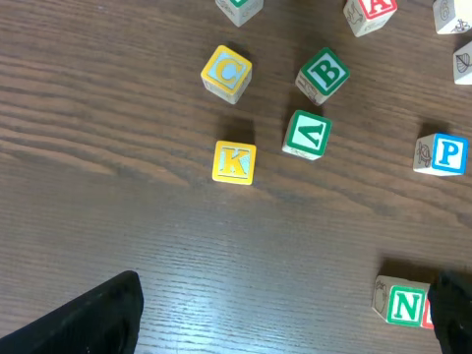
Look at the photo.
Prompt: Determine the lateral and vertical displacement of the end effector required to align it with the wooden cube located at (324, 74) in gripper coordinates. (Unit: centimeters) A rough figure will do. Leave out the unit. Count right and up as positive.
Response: 3, 3

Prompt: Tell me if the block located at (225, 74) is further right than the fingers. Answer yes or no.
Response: No.

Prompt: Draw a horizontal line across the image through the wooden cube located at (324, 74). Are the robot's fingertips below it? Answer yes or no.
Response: Yes.

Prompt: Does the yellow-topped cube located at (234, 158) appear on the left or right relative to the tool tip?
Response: left

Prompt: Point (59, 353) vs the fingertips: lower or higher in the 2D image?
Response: Lower.

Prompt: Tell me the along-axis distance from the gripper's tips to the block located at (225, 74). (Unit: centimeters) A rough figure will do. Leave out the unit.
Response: 18

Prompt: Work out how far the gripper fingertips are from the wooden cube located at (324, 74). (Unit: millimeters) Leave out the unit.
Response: 197

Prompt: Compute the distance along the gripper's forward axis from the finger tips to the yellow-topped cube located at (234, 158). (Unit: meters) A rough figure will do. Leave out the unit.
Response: 0.15

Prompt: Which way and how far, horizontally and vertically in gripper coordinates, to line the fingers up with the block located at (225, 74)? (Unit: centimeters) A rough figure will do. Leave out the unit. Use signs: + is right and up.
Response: -4, 4

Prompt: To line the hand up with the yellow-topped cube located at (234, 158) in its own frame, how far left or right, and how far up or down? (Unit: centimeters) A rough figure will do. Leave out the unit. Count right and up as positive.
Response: -4, -2

